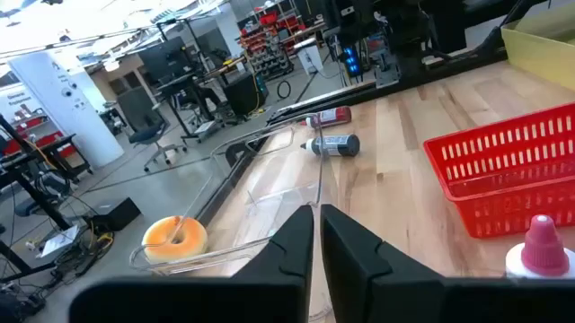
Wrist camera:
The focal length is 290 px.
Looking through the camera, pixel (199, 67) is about 3.9 m away.
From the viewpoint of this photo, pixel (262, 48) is 4.3 m away.
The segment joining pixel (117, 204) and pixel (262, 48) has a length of 2.9 m.
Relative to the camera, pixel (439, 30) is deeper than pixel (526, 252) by 0.7 m.
